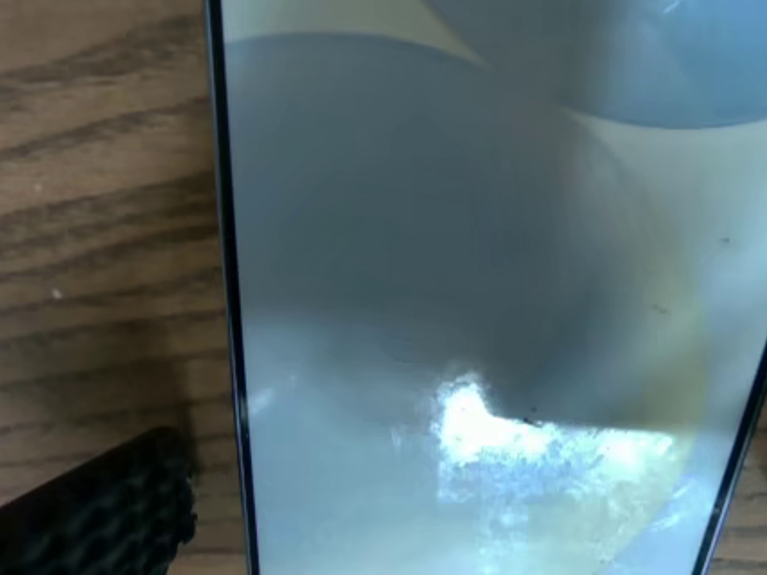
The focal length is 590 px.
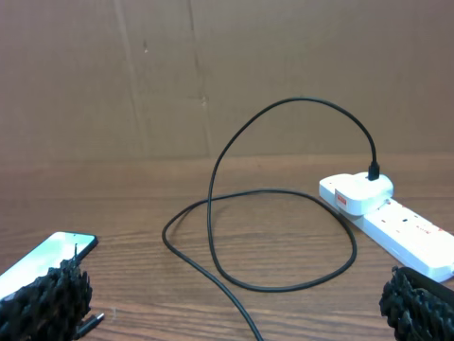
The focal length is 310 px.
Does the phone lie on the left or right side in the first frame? right
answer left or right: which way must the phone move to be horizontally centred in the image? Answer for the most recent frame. right
